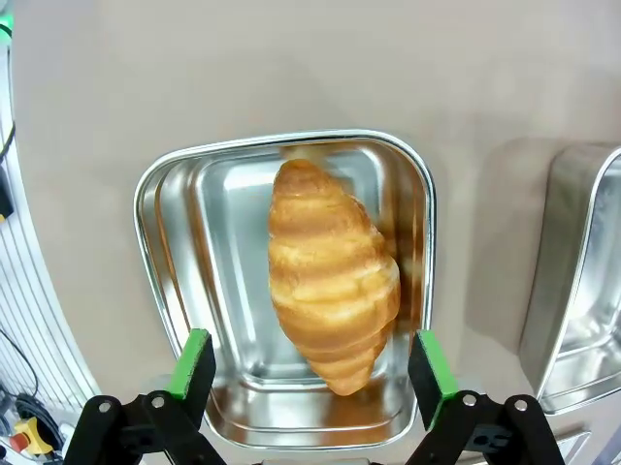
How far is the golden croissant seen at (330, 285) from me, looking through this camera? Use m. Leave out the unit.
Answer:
0.162
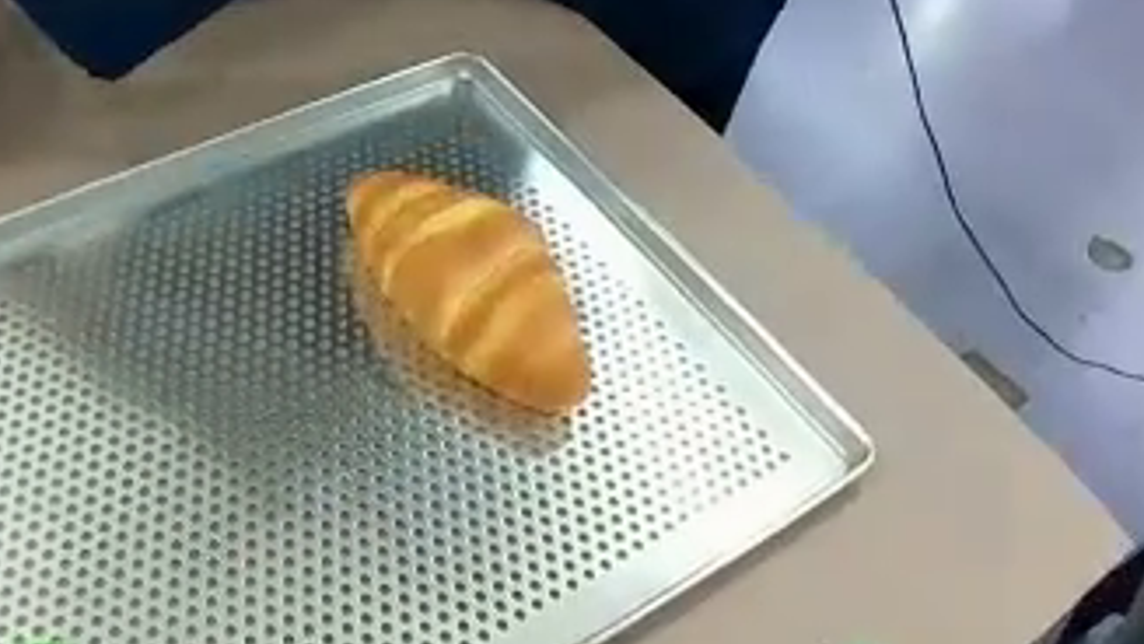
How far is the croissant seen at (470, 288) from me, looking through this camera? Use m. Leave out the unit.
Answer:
0.506
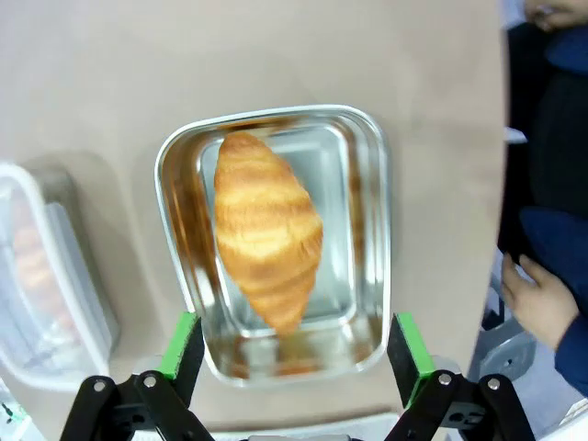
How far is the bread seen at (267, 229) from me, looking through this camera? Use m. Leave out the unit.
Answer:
0.191
